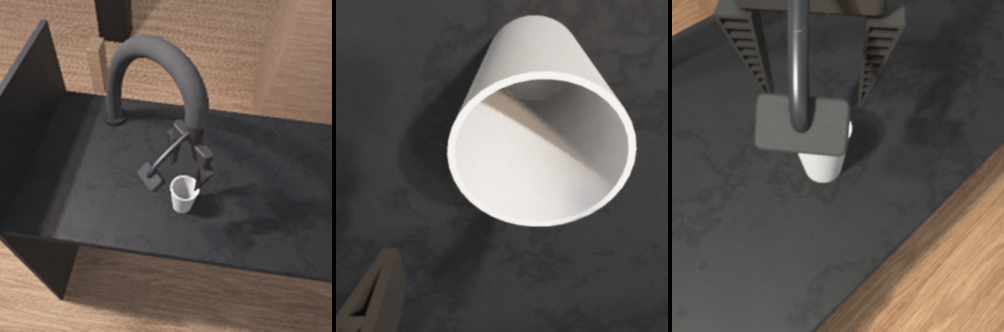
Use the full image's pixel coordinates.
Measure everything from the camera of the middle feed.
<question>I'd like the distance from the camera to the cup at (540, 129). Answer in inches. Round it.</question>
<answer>roughly 11 in</answer>
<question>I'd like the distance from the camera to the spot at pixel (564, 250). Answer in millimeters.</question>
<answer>roughly 388 mm</answer>
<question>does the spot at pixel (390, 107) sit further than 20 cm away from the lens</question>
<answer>yes</answer>
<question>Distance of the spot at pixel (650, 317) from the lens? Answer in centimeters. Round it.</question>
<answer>roughly 44 cm</answer>
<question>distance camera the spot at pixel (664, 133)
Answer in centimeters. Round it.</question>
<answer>roughly 32 cm</answer>
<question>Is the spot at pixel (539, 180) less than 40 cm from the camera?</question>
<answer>yes</answer>
